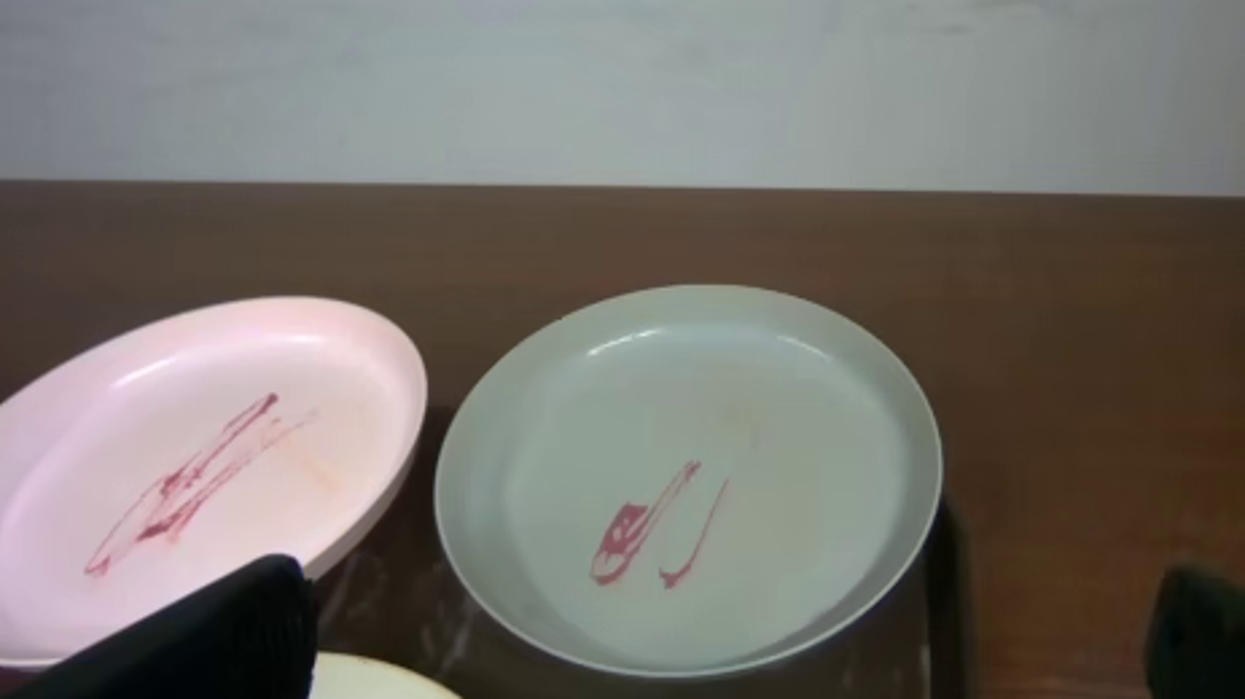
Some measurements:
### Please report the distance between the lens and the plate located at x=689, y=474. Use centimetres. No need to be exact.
35 cm

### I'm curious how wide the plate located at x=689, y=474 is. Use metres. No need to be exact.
0.19 m

